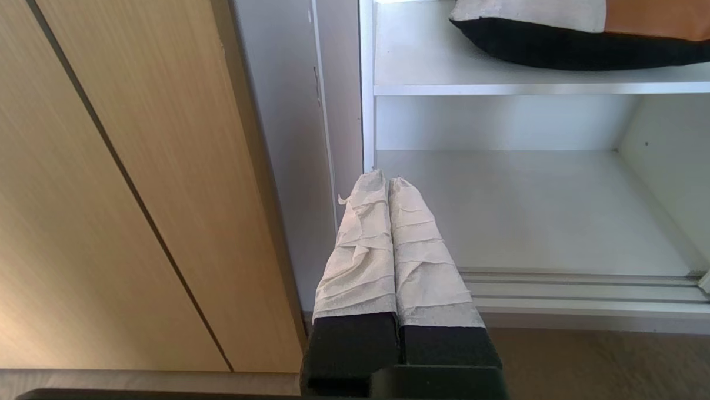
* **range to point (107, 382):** 81.8 cm.
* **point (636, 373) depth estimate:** 79.3 cm.
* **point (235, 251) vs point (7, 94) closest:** Point (7, 94).
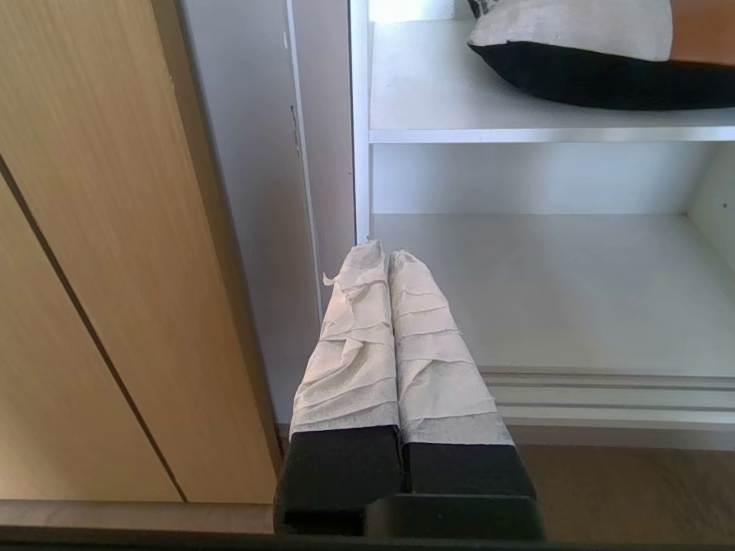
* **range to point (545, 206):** 127.4 cm.
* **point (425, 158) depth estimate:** 118.7 cm.
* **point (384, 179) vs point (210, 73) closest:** Point (210, 73).
